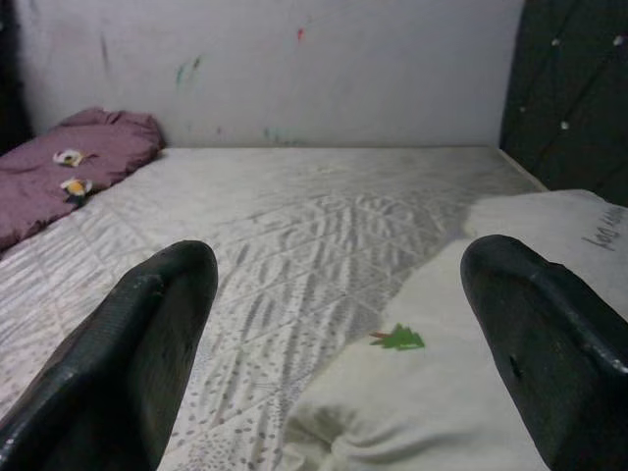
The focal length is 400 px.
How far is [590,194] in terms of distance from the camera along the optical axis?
588 mm

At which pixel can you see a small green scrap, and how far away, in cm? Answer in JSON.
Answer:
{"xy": [396, 339], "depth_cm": 36.7}

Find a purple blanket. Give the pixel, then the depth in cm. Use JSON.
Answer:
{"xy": [69, 167], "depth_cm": 125.4}

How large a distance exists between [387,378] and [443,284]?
0.133 meters

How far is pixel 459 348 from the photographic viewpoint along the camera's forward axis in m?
0.337

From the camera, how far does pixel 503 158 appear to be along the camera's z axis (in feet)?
4.115

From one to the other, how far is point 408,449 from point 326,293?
36.5 centimetres

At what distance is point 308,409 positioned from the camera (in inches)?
14.05

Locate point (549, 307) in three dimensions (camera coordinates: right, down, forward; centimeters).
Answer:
(3.9, 1.2, 6.8)

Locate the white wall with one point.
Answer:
(294, 69)

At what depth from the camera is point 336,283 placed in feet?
2.246

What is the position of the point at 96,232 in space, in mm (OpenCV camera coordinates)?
(-490, -7, 893)

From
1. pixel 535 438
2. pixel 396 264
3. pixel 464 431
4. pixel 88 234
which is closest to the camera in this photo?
pixel 535 438

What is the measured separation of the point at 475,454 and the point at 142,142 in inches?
54.47

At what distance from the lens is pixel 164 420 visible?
73 mm

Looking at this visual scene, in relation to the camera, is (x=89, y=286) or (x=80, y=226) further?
(x=80, y=226)

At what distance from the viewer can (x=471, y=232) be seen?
54.4cm

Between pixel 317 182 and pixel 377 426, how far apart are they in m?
0.870

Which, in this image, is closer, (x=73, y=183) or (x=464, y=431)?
(x=464, y=431)

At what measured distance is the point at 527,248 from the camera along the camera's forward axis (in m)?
0.089
